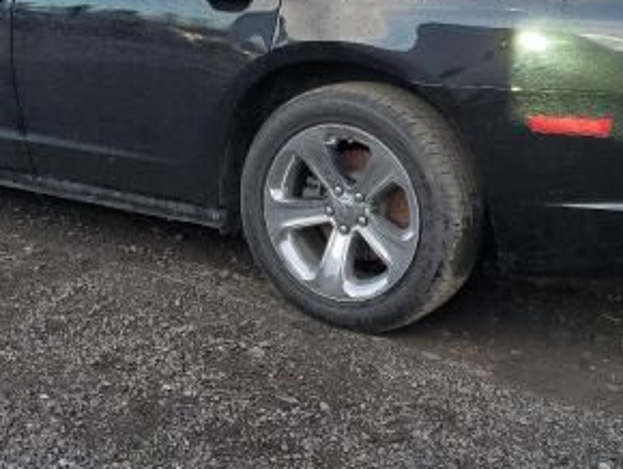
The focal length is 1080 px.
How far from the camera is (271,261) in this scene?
11.0ft

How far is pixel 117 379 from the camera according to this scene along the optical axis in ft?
9.55

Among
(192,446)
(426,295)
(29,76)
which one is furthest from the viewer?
(29,76)

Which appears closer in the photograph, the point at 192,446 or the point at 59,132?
the point at 192,446

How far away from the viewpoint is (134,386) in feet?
9.45

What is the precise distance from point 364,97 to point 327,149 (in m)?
0.20

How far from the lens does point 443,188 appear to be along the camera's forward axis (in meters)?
2.98

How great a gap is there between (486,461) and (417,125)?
94 cm

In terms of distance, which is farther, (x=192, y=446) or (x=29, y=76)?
(x=29, y=76)

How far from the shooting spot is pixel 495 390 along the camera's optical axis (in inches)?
115

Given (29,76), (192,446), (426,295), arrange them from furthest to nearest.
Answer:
(29,76), (426,295), (192,446)

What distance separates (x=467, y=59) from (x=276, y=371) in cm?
99

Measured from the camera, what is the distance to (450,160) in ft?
9.82

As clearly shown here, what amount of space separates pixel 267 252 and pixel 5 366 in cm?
86

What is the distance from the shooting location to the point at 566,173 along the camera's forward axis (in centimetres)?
286

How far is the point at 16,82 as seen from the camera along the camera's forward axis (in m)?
3.70

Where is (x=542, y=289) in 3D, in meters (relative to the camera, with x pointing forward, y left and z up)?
(3.61, -0.77, -0.18)

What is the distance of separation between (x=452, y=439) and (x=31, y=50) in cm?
196

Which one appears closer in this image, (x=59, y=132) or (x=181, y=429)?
(x=181, y=429)

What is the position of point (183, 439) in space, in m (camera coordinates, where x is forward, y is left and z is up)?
(2.62, 0.30, -0.48)

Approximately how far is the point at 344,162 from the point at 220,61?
19.4 inches

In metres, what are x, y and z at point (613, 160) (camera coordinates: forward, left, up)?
(2.80, -0.78, 0.19)

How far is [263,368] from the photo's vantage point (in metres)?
3.00
